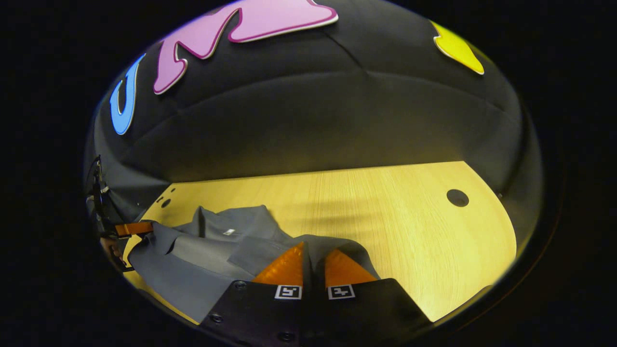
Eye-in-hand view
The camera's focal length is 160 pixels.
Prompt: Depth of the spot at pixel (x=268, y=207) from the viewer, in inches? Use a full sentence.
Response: From where the picture was taken, the spot at pixel (x=268, y=207) is about 11.5 inches away.

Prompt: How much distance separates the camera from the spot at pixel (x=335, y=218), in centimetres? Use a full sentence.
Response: The z-distance from the camera to the spot at pixel (x=335, y=218) is 23.9 centimetres.

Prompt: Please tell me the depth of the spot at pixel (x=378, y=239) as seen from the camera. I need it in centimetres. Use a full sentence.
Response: Along the camera's viewing axis, the spot at pixel (x=378, y=239) is 18.5 centimetres out.

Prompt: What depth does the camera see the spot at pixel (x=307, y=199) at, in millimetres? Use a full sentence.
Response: The camera sees the spot at pixel (x=307, y=199) at a depth of 290 millimetres.

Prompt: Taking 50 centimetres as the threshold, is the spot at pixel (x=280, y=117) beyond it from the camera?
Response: No.

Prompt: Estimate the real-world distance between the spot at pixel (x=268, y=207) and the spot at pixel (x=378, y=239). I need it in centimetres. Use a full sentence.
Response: Between the spot at pixel (x=268, y=207) and the spot at pixel (x=378, y=239), the distance is 20.9 centimetres.

